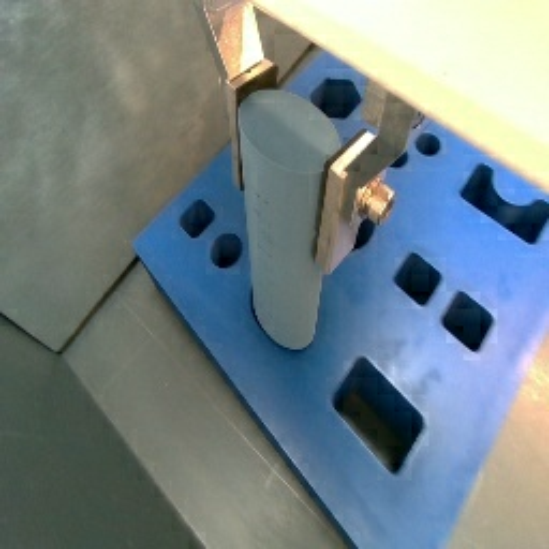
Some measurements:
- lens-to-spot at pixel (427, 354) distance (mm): 188
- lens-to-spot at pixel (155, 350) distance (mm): 263
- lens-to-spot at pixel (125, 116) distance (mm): 289
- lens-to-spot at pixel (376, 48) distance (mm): 74
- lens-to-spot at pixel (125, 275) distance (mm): 295
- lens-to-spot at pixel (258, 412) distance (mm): 186
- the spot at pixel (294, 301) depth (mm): 164
